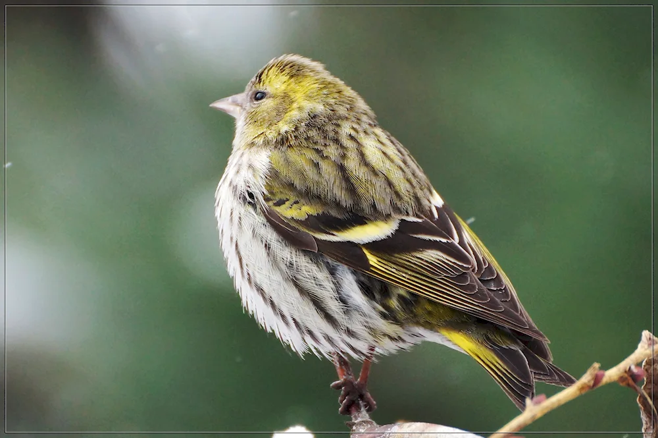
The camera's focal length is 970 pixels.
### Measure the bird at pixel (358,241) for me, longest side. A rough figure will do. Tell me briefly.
It comes to about 113 millimetres.

